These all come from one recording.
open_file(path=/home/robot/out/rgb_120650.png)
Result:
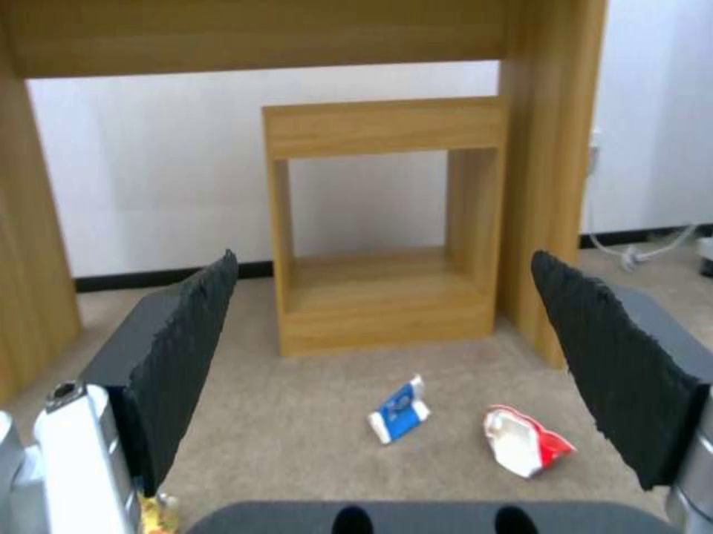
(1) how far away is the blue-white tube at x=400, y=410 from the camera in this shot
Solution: 71.2cm
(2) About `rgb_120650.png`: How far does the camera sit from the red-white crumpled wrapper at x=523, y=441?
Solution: 61.9cm
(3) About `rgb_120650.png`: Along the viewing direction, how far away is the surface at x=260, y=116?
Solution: 125.9cm
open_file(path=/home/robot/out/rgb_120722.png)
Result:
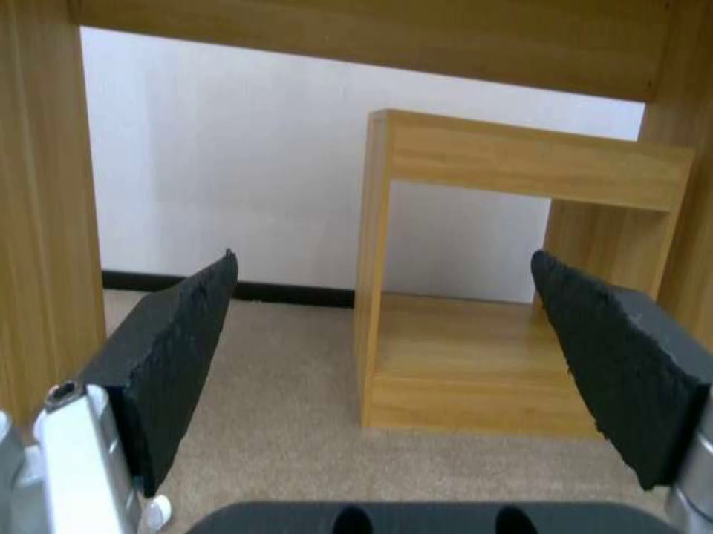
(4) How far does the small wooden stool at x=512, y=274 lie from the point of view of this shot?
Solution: 121.0cm
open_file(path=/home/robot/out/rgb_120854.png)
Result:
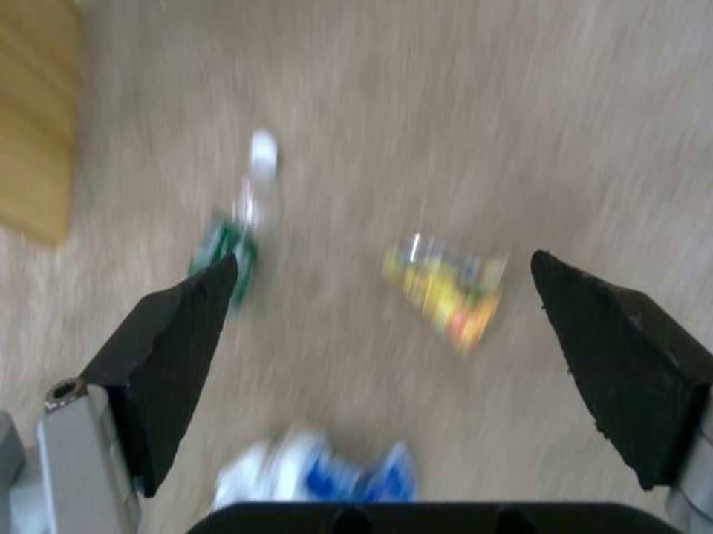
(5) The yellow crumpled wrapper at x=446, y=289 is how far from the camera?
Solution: 31.7cm
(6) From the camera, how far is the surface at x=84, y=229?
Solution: 50.4cm
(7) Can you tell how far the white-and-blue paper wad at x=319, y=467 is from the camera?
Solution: 27.5cm
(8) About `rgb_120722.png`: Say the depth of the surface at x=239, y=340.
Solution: 96.1cm
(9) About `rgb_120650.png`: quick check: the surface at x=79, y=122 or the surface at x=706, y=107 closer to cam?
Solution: the surface at x=79, y=122
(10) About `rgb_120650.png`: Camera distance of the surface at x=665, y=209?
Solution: 150.5cm
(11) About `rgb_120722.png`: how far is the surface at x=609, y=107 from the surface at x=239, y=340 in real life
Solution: 122.9cm
